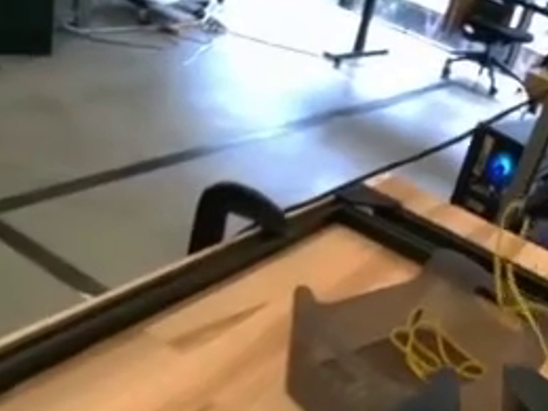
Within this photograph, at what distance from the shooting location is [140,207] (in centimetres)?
246.8

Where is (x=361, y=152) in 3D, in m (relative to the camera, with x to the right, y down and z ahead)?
(0.429, -0.254, 3.344)

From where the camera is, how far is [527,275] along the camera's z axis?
2.381 feet

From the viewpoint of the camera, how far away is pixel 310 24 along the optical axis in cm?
493.7

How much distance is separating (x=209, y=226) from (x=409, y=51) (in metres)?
4.360

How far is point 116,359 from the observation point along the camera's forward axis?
520 millimetres

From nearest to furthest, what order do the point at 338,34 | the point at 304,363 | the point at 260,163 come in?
the point at 304,363, the point at 260,163, the point at 338,34

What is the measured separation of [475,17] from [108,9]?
2.206m

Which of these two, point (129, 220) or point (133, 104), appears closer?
point (129, 220)

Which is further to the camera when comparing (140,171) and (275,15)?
(275,15)

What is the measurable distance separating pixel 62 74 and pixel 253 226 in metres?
2.850

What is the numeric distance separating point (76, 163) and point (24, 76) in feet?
2.546

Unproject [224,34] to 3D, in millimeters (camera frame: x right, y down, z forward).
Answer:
(-276, -1041, 4498)

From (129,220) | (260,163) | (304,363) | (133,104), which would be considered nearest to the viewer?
(304,363)

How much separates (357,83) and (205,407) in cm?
396.0

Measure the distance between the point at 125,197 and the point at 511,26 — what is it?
2826mm

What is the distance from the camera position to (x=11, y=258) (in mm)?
2078

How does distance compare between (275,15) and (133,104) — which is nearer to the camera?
(133,104)

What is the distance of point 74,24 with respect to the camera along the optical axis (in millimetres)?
3926

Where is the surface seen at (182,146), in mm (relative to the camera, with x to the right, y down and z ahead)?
(-353, -231, 2953)

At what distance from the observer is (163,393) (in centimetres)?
49.7

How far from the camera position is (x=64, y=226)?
7.457 ft

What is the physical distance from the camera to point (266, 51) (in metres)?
4.392
